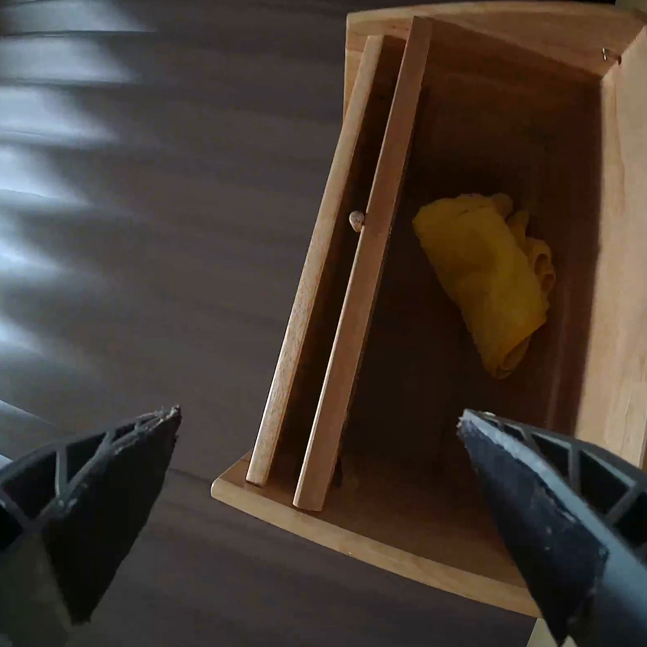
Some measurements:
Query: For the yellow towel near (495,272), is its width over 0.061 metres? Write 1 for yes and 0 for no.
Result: 1
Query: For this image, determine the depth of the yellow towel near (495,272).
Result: 34.0 centimetres
